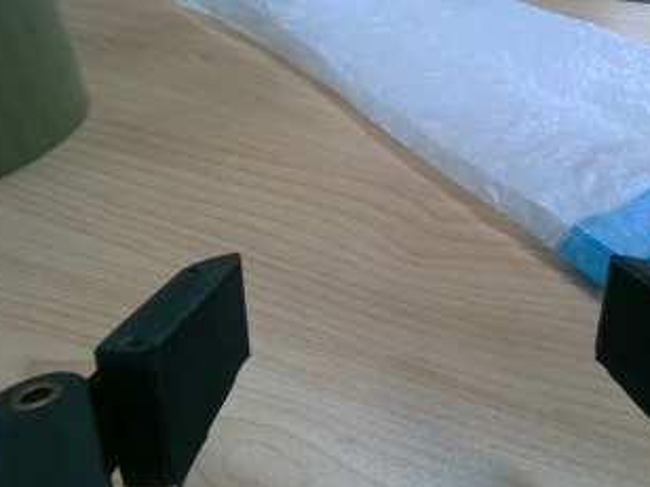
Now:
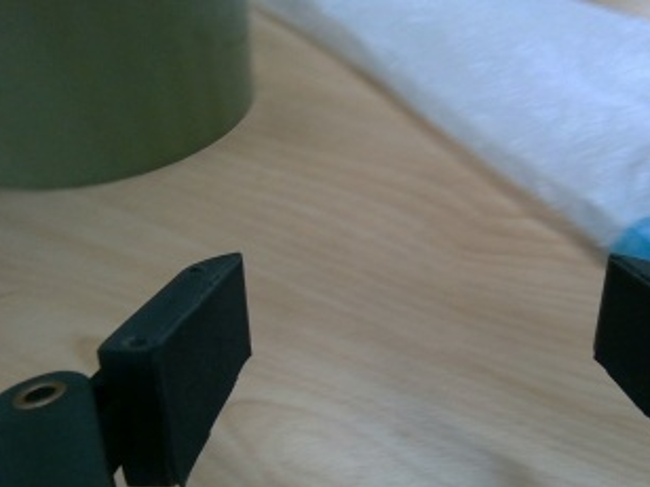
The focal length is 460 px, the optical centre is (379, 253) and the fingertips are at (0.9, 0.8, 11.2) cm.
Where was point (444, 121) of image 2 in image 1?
[399, 129]
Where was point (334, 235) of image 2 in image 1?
[287, 247]
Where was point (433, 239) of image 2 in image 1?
[384, 247]
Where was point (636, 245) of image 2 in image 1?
[578, 244]
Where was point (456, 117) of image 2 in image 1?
[411, 125]
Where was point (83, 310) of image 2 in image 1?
[34, 334]
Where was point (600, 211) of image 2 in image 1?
[547, 212]
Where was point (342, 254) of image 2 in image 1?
[295, 265]
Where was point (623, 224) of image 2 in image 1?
[569, 224]
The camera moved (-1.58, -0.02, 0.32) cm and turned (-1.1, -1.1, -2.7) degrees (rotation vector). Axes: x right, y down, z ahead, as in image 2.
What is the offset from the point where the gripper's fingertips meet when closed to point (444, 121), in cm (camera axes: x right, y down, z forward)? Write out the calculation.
In image 1: (399, 129)
Lens distortion: small
Corrected for the turn = (399, 129) rotated by (1.1, 1.1, 2.7) degrees = (414, 121)
Disparity in x = 414 - 444 = -30 px
Pixels from centre = 414 - 379 = 35 px
Depth = (focal length * move right - pixels from centre * move ahead) / disparity = (460 * (-1.58) - 35 * 0.32) / (-30) = (-726.8 - 11.2) / (-30) = -738 / (-30) = 24.6 cm
Right of the camera = (x - centre x) * depth / focal length = (444 - 379) * 24.6 / 460 = 3.5 cm
Down from the camera = (y - centre y) * depth / focal length = (121 - 253) * 24.6 / 460 = -7.1 cm
From the fingertips = (right, down, depth) - fingertips = (3.5, -7.1, 24.6) - (0.9, 0.8, 11.2) = (2.6, -7.9, 13.4) cm
Between the fingers? no
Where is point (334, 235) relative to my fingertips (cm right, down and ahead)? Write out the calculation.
In image 1: (287, 247)
Lens distortion: small
Corrected for the turn = (287, 247) rotated by (1.1, 1.1, 2.7) degrees = (297, 234)
Disparity in x = 297 - 334 = -37 px
Pixels from centre = 297 - 379 = -82 px
Depth = (focal length * move right - pixels from centre * move ahead) / disparity = (460 * (-1.58) - (-82) * 0.32) / (-37) = (-726.8 - (-26.24)) / (-37) = -700.56 / (-37) = 18.9 cm
Right of the camera = (x - centre x) * depth / focal length = (334 - 379) * 18.9 / 460 = -1.8 cm
Down from the camera = (y - centre y) * depth / focal length = (235 - 253) * 18.9 / 460 = -0.7 cm
From the fingertips = (right, down, depth) - fingertips = (-1.8, -0.7, 18.9) - (0.9, 0.8, 11.2) = (-2.7, -1.5, 7.7) cm
Between the fingers? no
